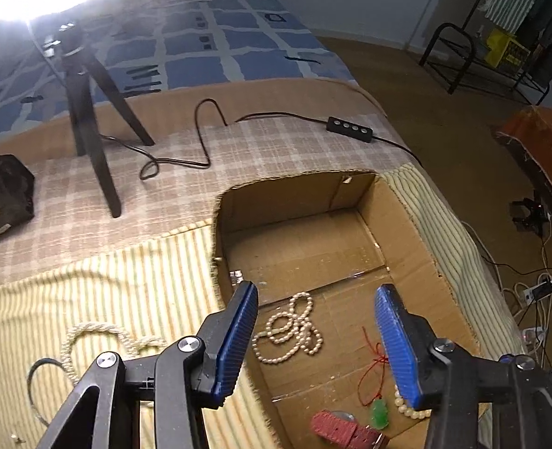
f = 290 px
Say which is more distant from the camera: the surface at x=374, y=380 or the surface at x=392, y=135.
=> the surface at x=392, y=135
Give the depth of the surface at x=232, y=78 relative to the camera. Report lengths in millimetres. A rough figure will do.
=> ~470mm
The surface at x=101, y=174 nearer to the lens than the surface at x=492, y=251? Reply YES or NO.
=> YES
depth from camera for the surface at x=524, y=92
Report lengths in millimetres. A rough figure will do.
=> ~1897mm
Please report the distance between the lens and the surface at x=330, y=164. Report lengths in millimetres. A rough figure will do.
=> ~365mm
Measure how far the surface at x=330, y=164 and the surface at x=492, y=251 are from each other. Report lengths in millimetres. A rough figure will do.
=> ~774mm
How far apart are the surface at x=101, y=174 and the surface at x=392, y=135 in real space, point to point (millimetres)? A rough figure will do.
=> ~415mm
